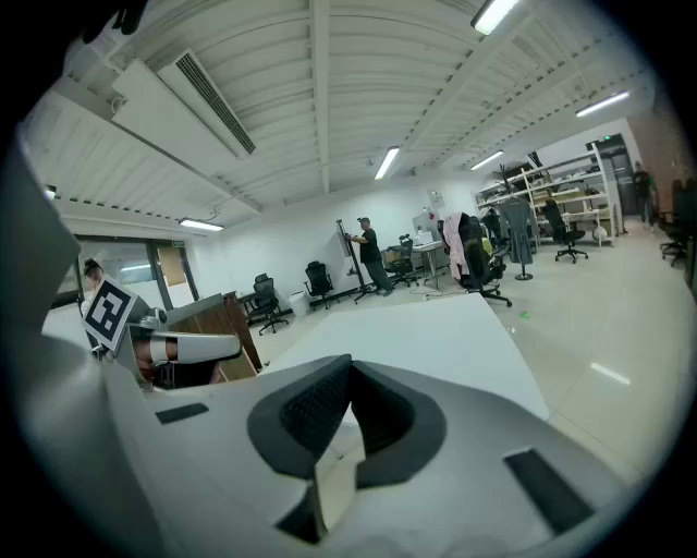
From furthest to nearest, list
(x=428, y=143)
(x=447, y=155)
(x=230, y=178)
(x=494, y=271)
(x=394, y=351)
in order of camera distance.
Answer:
(x=447, y=155) → (x=428, y=143) → (x=230, y=178) → (x=494, y=271) → (x=394, y=351)

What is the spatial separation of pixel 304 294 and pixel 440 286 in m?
2.833

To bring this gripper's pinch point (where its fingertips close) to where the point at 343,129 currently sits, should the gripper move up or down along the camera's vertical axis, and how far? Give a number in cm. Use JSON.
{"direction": "up", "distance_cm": 218.8}

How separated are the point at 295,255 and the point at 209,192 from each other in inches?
90.81

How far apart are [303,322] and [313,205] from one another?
9.063 ft

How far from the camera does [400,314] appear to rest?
68.4cm

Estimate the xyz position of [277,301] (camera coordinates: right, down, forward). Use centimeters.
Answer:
(-167.8, 57.5, 349.8)

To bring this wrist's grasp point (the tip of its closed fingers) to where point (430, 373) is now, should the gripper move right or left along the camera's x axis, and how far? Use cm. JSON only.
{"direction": "right", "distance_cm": 19.7}

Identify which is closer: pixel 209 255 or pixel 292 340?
pixel 292 340

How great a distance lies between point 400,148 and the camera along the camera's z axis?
8.907 ft

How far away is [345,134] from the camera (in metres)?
2.040

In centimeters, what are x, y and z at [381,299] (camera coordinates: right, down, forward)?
(59.5, 45.0, 312.1)

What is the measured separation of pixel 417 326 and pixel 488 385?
32.4cm

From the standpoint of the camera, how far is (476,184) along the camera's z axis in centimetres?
392.9

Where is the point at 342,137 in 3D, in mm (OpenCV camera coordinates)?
(-134, -2157, 2101)

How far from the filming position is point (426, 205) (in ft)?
12.969

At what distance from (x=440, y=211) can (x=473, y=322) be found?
14.668ft

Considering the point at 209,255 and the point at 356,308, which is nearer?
the point at 356,308

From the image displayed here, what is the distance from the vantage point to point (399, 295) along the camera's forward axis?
2.967 meters

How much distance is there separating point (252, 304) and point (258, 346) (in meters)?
1.135

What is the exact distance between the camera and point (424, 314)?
61.5cm

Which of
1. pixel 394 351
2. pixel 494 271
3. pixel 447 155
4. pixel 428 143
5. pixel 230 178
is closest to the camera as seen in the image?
pixel 394 351

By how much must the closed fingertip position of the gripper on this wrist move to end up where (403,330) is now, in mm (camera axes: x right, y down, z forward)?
(196, 144, 451)

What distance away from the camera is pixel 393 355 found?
0.447m

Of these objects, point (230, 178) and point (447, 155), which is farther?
point (447, 155)

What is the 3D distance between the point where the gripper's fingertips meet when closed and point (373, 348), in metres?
0.460

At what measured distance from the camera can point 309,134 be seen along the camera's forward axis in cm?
182.0
